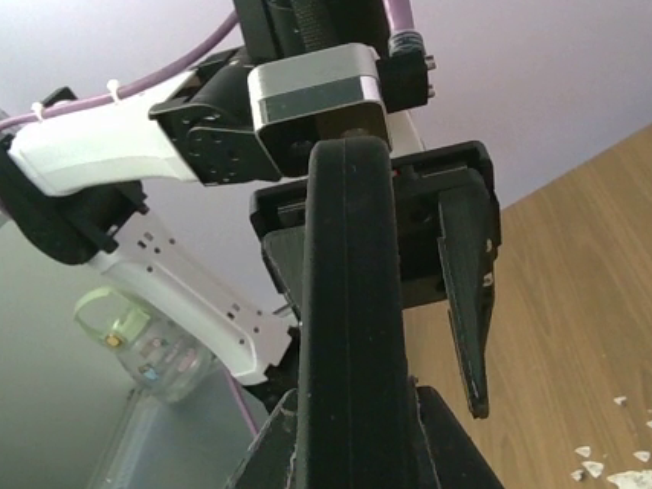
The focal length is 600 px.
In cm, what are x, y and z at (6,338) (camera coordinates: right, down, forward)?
(-57.2, 16.8, 110.9)

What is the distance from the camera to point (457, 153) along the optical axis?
23.9 centimetres

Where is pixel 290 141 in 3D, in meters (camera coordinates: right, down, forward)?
(-0.012, -0.035, 0.201)

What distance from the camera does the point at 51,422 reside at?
1224 millimetres

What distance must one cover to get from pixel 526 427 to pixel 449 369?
5.10 inches

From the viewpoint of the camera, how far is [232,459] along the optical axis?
813 mm

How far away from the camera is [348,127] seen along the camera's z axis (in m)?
0.196

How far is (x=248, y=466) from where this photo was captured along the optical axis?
7.1cm

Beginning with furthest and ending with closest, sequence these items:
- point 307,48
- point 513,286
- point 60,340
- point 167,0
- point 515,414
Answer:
point 60,340 > point 167,0 > point 513,286 > point 515,414 > point 307,48

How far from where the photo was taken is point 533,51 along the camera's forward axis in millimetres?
725

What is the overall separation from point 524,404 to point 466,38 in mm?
438

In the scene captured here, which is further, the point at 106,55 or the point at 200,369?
the point at 200,369

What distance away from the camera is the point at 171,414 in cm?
101.1

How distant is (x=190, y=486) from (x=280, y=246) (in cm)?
71.7

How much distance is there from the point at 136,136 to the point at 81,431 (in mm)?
1019

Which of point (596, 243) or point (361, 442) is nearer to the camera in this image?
point (361, 442)

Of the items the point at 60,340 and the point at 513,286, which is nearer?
the point at 513,286

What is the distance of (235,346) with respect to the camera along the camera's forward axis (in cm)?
57.5

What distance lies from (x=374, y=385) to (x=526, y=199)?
2.469 feet

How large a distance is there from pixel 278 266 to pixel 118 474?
86.9 centimetres

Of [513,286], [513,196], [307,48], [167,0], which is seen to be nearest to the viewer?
[307,48]

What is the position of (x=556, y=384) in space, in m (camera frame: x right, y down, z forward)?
(0.211, 0.128, 0.540)

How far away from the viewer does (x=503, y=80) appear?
74.9 centimetres
